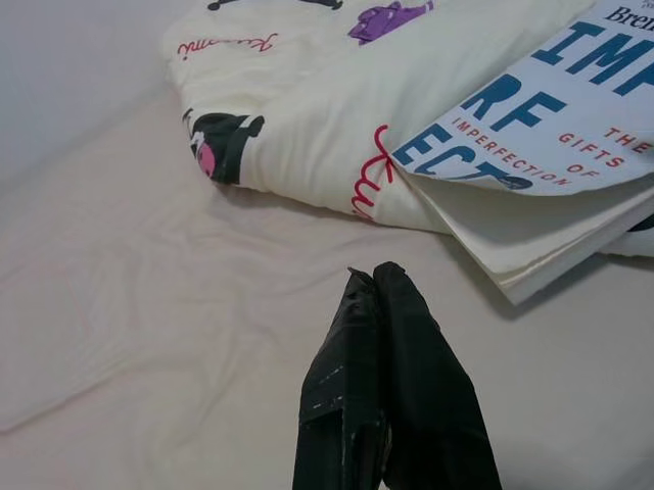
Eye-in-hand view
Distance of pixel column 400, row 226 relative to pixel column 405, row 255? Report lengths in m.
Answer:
Just about 0.03m.
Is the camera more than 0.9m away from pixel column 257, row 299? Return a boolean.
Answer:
false
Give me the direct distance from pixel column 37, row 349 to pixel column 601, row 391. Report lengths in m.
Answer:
~0.50m
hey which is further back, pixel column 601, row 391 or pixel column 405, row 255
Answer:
Pixel column 405, row 255, it's more distant.
